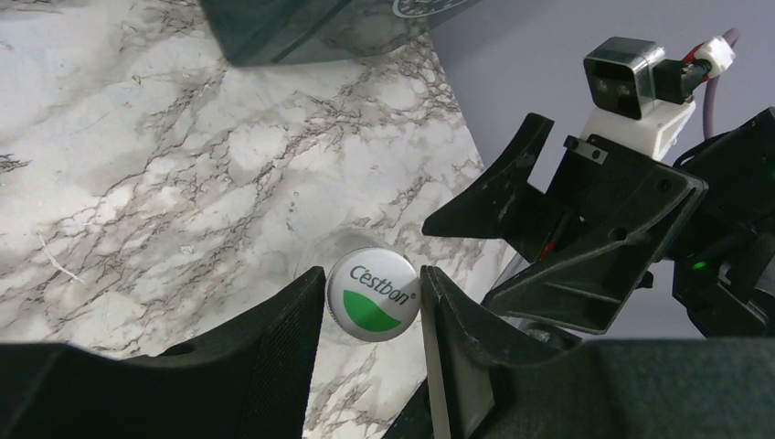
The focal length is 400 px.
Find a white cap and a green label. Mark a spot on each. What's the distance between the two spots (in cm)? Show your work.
White cap: at (372, 285), depth ~ 13.4 cm
Green label: at (366, 315), depth ~ 13.3 cm
Gap in the image plane ~ 1.0 cm
Depth gap = 13.4 - 13.3 = 0.1 cm
Total distance = sqrt(gap in the image plane**2 + depth gap**2) = sqrt(1.0**2 + 0.1**2) = 1.0 cm
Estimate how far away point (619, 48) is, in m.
0.237
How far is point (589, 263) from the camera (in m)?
0.222
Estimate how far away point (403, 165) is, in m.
0.539
